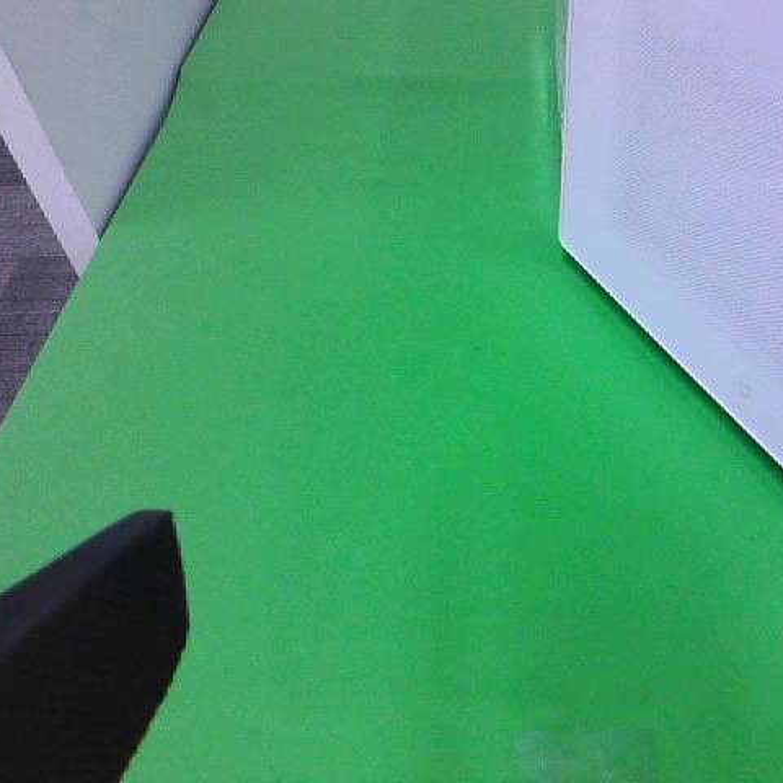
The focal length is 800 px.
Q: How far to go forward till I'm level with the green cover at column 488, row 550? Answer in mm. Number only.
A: 245
